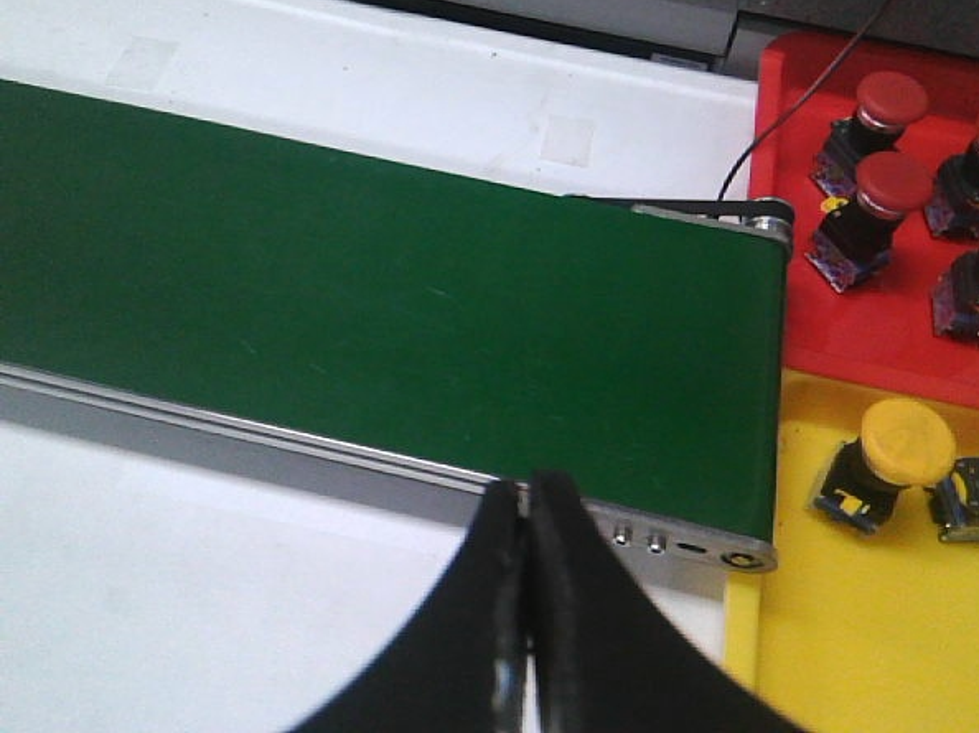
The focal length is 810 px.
> Which side edge, left or right, could the red tray seen at column 869, row 336 reach with the shorter sideways trip?
right
> To move the yellow button seen at column 907, row 440 closer to the middle of the picture, which way would it have to go, right or left?
left
